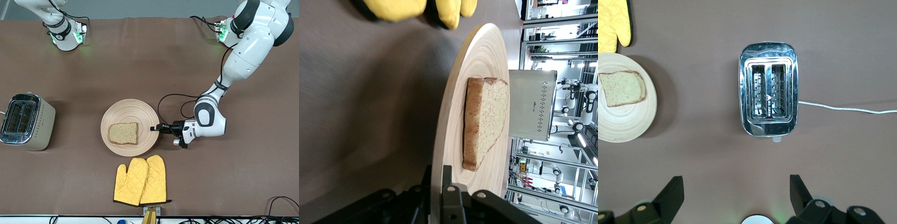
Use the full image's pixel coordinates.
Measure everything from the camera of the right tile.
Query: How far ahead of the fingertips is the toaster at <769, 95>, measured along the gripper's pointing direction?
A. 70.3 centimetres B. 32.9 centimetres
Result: B
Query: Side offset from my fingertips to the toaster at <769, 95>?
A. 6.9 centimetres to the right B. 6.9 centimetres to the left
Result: A
